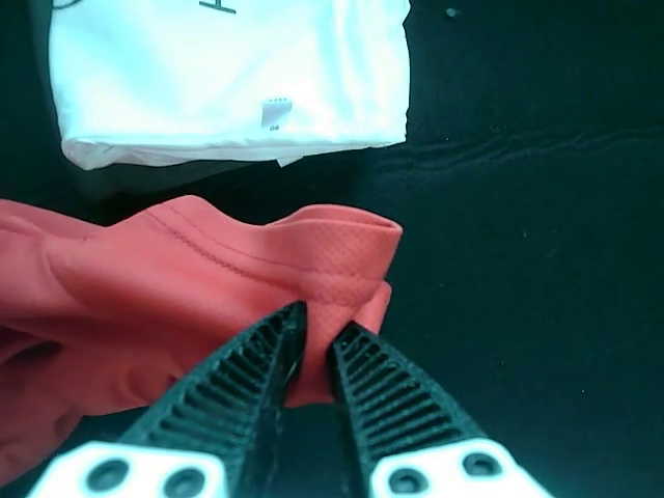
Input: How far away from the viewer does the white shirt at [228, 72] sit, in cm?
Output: around 21.5 centimetres
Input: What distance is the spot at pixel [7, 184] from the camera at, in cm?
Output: around 22.4 centimetres
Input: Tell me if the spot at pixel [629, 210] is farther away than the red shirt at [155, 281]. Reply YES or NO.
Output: YES
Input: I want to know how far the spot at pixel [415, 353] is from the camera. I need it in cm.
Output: around 27.2 centimetres
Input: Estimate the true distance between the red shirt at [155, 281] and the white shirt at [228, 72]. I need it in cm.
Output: around 11.6 centimetres
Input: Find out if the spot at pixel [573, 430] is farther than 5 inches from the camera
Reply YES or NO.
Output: YES
